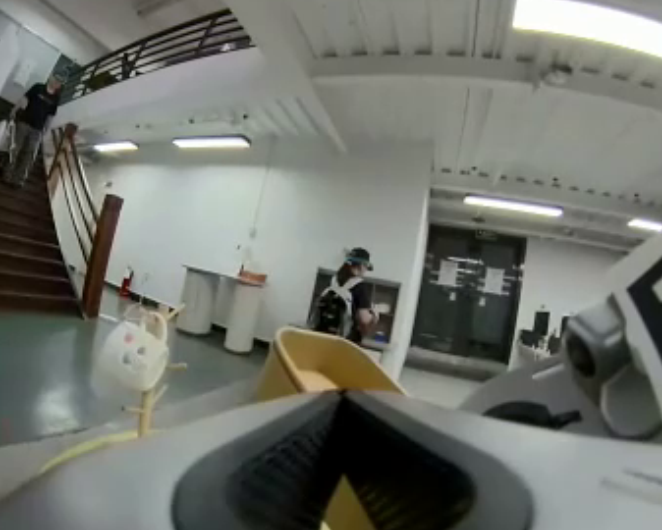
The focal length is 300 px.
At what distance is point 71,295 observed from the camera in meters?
2.39

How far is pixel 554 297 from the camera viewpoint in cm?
427.5

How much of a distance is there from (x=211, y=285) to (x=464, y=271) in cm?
399.3

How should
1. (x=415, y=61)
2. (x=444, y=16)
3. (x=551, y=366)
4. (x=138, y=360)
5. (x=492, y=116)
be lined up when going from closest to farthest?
1. (x=551, y=366)
2. (x=138, y=360)
3. (x=444, y=16)
4. (x=415, y=61)
5. (x=492, y=116)

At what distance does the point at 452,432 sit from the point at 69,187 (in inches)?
178.46

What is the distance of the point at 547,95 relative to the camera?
5.547ft

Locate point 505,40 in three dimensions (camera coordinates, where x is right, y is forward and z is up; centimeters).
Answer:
(110.2, 140.9, 140.0)

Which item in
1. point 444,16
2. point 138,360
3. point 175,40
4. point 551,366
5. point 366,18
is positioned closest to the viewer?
point 551,366

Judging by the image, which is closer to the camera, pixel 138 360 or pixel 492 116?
pixel 138 360

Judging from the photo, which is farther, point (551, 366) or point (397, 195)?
point (397, 195)

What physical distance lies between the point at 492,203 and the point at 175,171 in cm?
409.0

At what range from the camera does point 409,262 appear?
2.92 metres

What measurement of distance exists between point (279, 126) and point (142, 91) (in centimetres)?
163.4

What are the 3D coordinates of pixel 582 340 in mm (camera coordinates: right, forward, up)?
(99, 96, -31)

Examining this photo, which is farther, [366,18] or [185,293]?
[185,293]

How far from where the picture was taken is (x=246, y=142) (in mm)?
2902

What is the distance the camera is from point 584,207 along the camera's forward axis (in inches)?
118.74

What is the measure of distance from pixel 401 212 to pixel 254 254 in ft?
5.50

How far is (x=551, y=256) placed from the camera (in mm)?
4347

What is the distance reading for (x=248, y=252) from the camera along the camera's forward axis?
10.849ft

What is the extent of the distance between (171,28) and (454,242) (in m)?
5.36

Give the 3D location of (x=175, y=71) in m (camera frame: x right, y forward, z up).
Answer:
(-1.603, 2.491, 1.978)

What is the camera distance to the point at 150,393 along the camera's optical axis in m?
0.49
